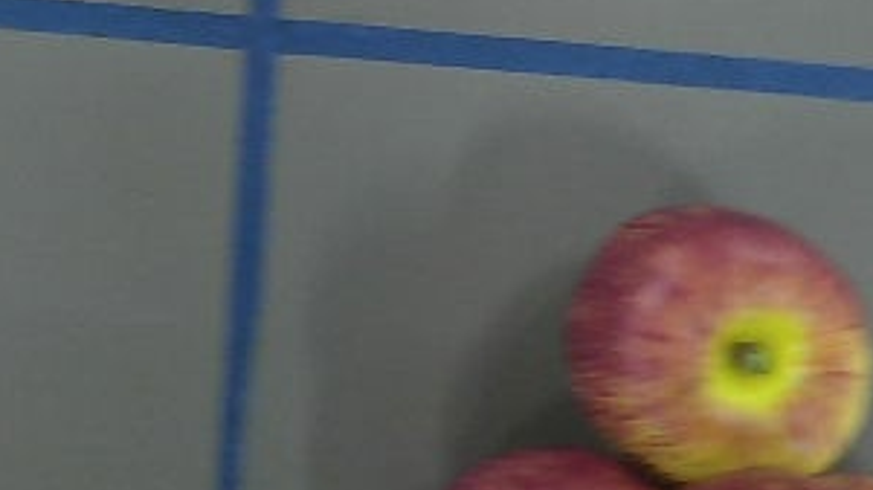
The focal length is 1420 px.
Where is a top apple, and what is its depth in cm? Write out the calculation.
Location: (717, 334)
Endpoints: (567, 343), (868, 343)
Span in pixels = 868 - 567 = 301 px
Physical span ~ 6.6 cm
Depth = focal length * physical span / span in pixels = 1420 * 6.6 / 301 = 31.1 cm
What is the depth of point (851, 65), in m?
0.36
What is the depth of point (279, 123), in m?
0.36
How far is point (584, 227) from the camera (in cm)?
35.7
